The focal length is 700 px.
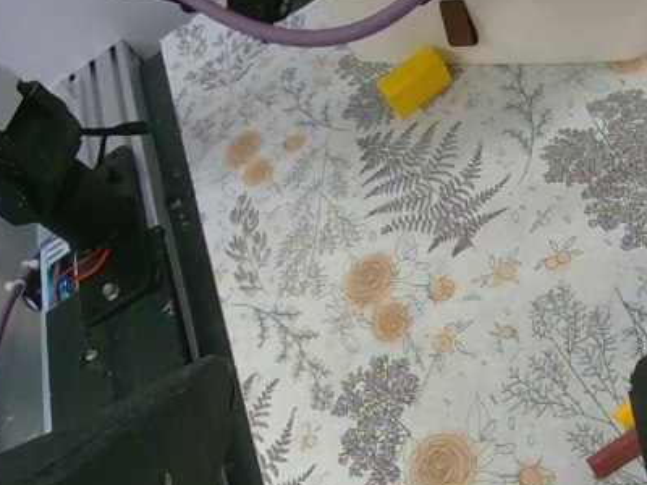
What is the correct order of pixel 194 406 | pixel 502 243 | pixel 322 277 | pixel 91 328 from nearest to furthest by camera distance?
pixel 194 406 → pixel 502 243 → pixel 322 277 → pixel 91 328

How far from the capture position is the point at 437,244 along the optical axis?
1.545 feet

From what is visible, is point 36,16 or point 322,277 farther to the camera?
point 36,16

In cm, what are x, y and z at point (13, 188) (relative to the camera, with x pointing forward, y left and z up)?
(56.9, 22.8, 3.9)

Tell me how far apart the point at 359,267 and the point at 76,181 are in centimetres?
26.0

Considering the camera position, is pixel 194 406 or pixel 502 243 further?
pixel 502 243

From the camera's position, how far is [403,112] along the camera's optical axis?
550 millimetres

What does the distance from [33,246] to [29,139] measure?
19.1 cm

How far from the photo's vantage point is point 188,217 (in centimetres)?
63.2

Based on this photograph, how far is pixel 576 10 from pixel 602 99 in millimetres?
62

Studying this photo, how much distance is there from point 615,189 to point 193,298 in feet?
1.085

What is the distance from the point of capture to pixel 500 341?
0.405m

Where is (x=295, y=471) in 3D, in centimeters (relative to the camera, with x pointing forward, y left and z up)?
(43.2, 1.7, -14.1)

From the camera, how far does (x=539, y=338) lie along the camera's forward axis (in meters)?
0.393

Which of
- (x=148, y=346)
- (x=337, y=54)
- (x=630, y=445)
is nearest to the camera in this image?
(x=630, y=445)

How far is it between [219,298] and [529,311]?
0.250 m

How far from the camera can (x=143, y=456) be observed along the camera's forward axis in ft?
0.355

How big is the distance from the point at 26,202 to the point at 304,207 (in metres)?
0.213

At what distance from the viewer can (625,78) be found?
466 millimetres

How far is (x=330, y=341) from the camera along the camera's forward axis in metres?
0.472

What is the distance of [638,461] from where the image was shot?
1.075ft

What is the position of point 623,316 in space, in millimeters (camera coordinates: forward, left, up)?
(373, -169, -41)

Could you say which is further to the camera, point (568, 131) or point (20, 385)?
point (20, 385)
